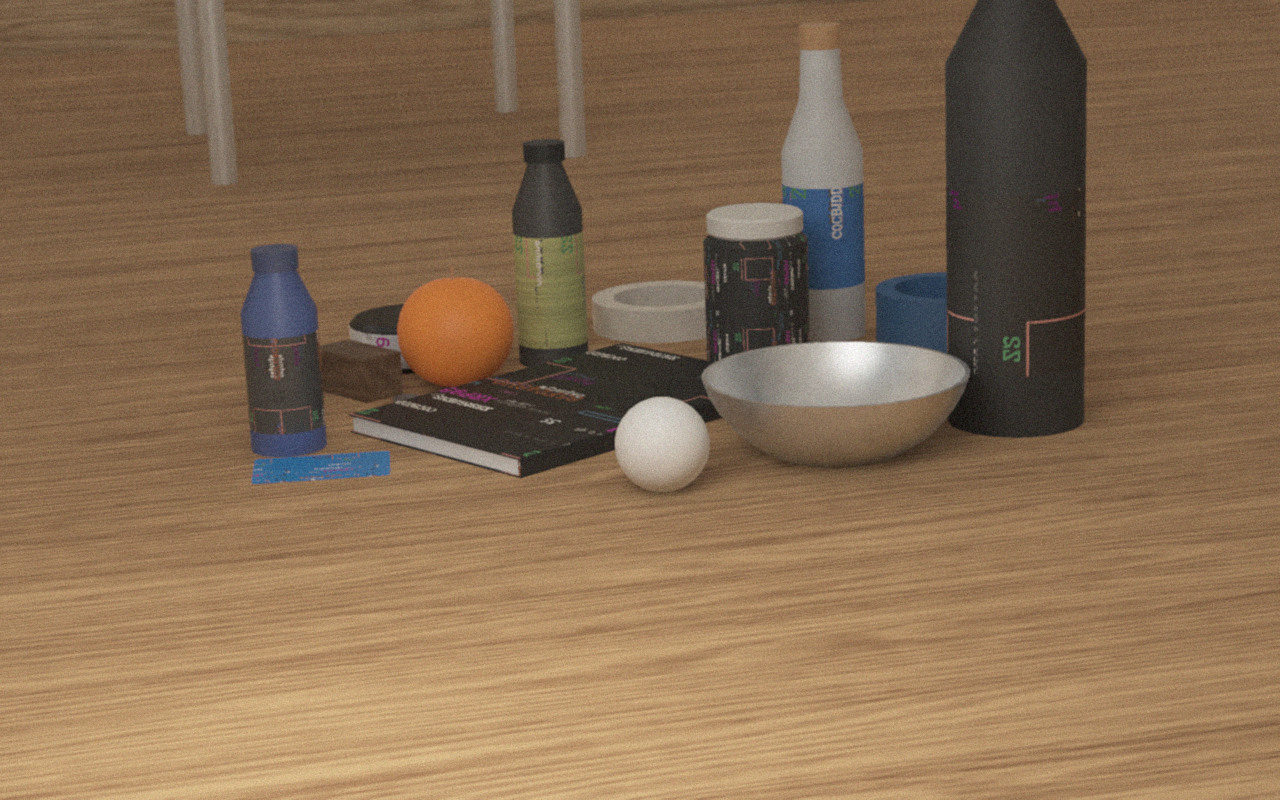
Question: As seen in the photo, which lies farther from the camera: the jar seen at column 755, row 278 or the ball seen at column 662, row 444?
Answer: Looks like the jar.

Question: camera to the bottle seen at column 827, row 188 distance pls
Measure in cm.
Answer: 181 cm, roughly.

Question: Estimate the camera's range to the block seen at column 361, row 371. Measure in cm.
Answer: Around 172 cm.

Question: If I'm looking through this camera, how far away is the spot at column 432, row 319 in cm?
Answer: Depth: 172 cm.

Question: What depth does the camera see the spot at column 271, row 40 at in cm?
Answer: Roughly 396 cm.

